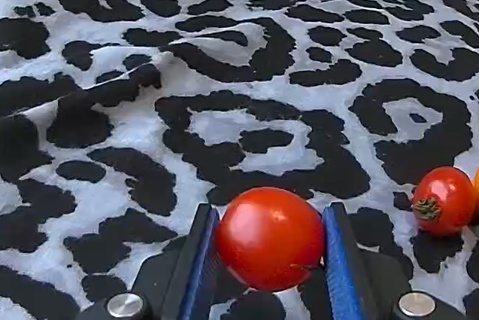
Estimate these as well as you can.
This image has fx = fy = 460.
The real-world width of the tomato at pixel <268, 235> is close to three centimetres.
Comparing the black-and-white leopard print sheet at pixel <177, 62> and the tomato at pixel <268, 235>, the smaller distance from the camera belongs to the tomato.
